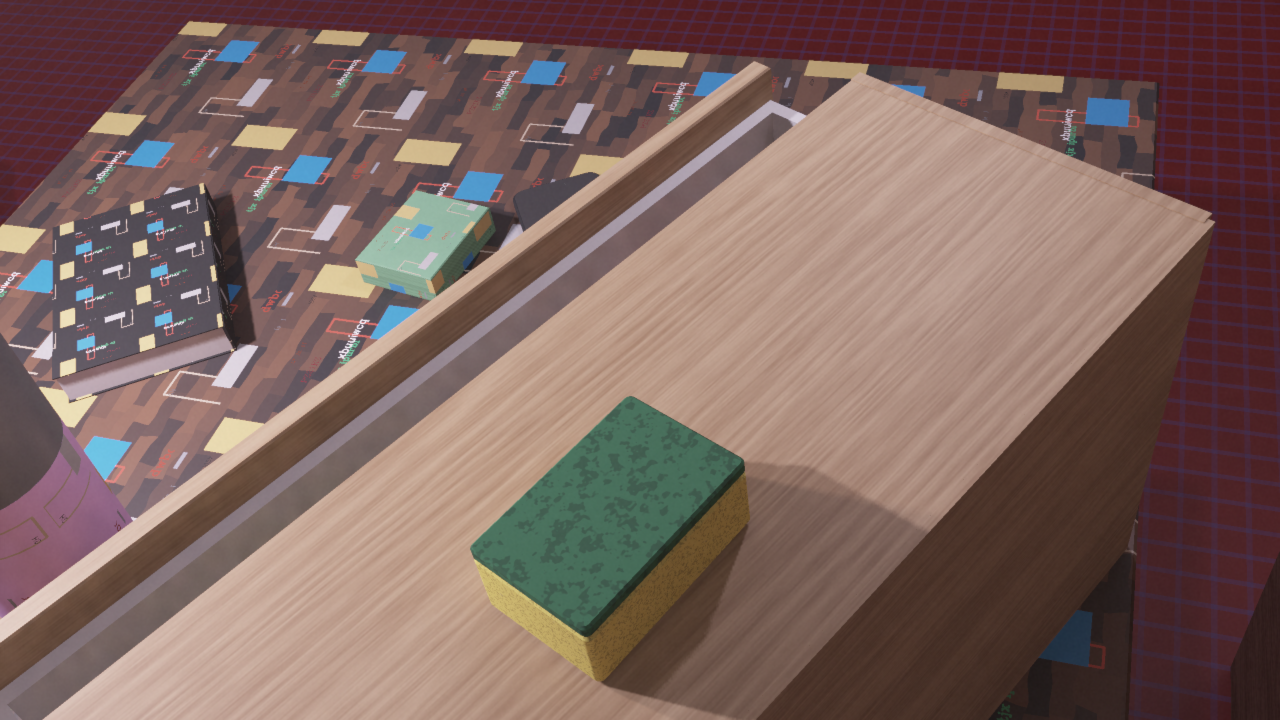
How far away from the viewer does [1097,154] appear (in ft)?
3.168

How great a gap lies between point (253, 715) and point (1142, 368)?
40.3 centimetres

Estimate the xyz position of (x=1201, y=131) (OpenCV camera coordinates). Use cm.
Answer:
(101.2, -41.2, 228.4)

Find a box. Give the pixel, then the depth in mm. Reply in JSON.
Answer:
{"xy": [426, 245], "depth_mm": 952}

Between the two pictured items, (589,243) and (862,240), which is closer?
(862,240)

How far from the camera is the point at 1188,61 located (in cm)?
242.7

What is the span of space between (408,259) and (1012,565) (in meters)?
0.535

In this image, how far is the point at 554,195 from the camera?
1.000 m

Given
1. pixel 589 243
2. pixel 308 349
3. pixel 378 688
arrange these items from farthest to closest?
1. pixel 308 349
2. pixel 589 243
3. pixel 378 688

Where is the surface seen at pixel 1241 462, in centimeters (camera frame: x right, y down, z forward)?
(85.0, 14.5, 179.0)

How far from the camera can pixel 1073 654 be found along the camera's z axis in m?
0.688

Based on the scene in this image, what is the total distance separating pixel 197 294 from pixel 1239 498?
143.1 centimetres

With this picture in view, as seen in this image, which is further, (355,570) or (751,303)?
(751,303)

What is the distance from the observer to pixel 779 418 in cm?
50.5

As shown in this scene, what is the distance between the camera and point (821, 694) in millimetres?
455

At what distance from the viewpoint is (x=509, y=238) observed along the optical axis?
984 millimetres

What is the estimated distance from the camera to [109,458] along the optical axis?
0.878 metres

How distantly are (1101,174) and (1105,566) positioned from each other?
9.59 inches
